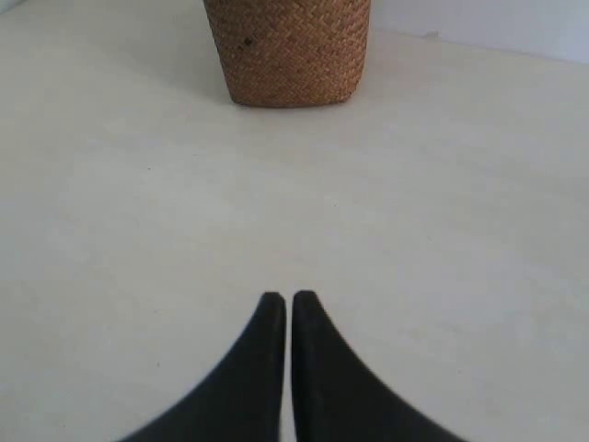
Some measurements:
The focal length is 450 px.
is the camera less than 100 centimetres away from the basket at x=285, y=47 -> Yes.
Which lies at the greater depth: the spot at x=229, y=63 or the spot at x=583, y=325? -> spot at x=229, y=63
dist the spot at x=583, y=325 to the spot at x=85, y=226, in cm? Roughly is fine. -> 48
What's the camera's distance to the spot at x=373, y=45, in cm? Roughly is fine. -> 69
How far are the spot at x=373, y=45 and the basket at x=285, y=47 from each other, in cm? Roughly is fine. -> 22
